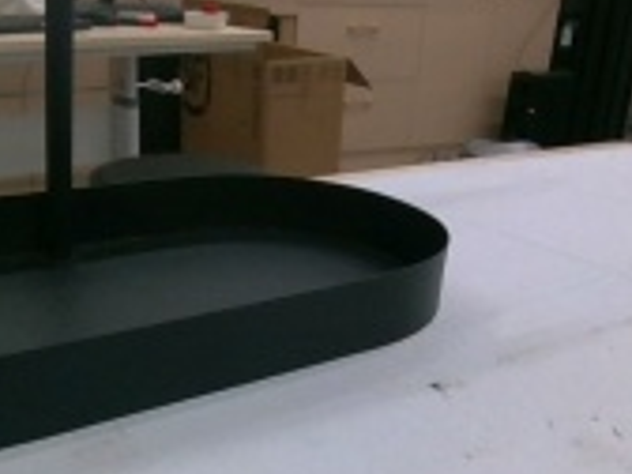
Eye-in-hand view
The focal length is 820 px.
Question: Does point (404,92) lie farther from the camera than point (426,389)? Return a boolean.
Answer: True

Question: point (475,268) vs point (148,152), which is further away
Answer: That's point (148,152).

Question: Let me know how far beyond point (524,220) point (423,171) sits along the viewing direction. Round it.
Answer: About 4 in further away.

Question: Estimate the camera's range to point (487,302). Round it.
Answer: Estimated at 15 in.

